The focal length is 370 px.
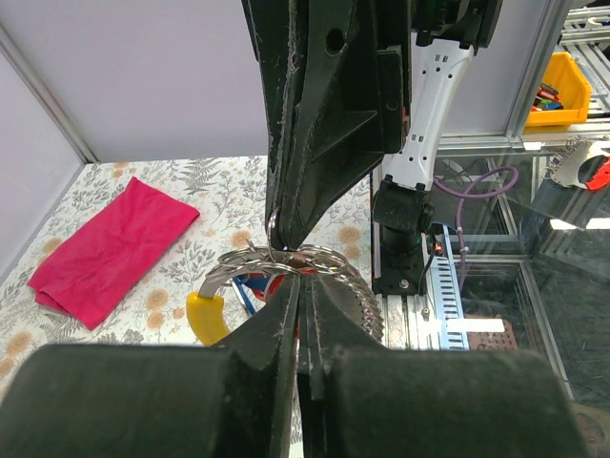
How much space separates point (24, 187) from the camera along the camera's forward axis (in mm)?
793

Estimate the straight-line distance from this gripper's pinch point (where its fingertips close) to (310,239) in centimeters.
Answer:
53.3

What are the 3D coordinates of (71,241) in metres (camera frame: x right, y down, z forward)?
(-0.467, 0.016, 0.726)

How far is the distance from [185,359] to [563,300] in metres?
0.66

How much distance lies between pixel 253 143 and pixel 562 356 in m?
0.73

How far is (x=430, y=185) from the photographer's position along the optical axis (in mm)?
526

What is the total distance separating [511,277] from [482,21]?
37.2cm

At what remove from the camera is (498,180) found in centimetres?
71.7

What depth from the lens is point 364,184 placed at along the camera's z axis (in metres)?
0.76

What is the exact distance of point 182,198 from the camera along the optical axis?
0.80 meters

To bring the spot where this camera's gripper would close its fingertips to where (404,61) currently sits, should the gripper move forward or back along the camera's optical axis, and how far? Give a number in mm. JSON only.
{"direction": "forward", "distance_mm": 22}

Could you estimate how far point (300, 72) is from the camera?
0.15 metres

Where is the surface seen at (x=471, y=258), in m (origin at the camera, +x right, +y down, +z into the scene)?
(0.274, 0.040, 0.616)

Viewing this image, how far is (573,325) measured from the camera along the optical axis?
1.716ft

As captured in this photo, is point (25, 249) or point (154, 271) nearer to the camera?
point (154, 271)

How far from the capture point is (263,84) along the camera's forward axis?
153 millimetres

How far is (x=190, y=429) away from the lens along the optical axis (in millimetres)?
29

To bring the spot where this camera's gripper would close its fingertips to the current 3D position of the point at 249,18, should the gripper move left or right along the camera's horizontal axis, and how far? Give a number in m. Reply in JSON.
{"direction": "left", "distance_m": 0.021}

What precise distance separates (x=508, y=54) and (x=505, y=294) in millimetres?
451

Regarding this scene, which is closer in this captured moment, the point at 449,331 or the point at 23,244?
the point at 449,331

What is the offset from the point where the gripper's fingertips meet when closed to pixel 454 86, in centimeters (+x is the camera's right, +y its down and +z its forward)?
(19.7, -21.3, 33.5)

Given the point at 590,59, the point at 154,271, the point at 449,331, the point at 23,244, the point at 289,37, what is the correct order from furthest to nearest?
the point at 590,59 > the point at 23,244 > the point at 154,271 > the point at 449,331 > the point at 289,37

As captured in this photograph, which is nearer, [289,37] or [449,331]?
[289,37]

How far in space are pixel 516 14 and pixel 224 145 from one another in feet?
2.12

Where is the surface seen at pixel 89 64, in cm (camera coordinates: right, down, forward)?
(-46.3, -35.9, 77.7)

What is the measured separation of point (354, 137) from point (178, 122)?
0.79 meters

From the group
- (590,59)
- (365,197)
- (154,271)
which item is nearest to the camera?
(154,271)
